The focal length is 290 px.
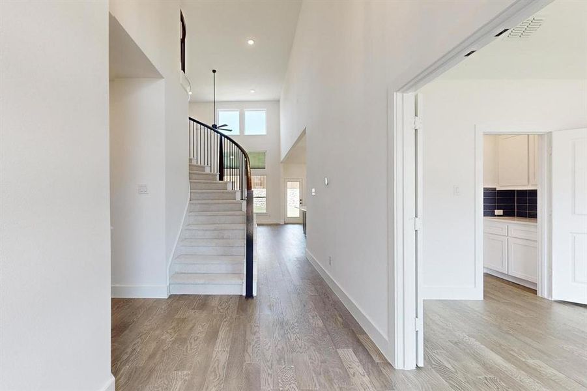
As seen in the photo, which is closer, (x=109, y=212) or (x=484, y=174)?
(x=109, y=212)

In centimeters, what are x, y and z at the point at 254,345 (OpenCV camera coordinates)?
(-32, 123, 240)

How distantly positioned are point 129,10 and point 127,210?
2092 mm

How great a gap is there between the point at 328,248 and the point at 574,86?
3713 millimetres

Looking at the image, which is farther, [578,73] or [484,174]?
[484,174]

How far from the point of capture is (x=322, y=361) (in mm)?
2172

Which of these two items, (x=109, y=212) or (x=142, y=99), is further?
(x=142, y=99)

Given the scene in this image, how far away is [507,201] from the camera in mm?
5027

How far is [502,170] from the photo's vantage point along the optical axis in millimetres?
4891

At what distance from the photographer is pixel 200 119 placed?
37.9 feet

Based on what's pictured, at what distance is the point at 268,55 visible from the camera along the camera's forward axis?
801cm

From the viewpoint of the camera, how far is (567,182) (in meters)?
3.55

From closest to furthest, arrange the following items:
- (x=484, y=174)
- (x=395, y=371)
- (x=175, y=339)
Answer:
(x=395, y=371)
(x=175, y=339)
(x=484, y=174)

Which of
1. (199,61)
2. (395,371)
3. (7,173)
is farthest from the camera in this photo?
(199,61)

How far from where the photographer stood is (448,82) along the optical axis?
365 cm

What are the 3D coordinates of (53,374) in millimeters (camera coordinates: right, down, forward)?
(-1022, 762, 1249)

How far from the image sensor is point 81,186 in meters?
1.45

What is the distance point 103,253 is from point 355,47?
111 inches

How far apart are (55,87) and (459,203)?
12.8ft

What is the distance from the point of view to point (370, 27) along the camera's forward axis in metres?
2.56

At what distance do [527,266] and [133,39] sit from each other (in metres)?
5.45

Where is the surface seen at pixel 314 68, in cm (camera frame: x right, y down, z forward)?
(35, -217, 499)

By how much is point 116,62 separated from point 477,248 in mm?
4578
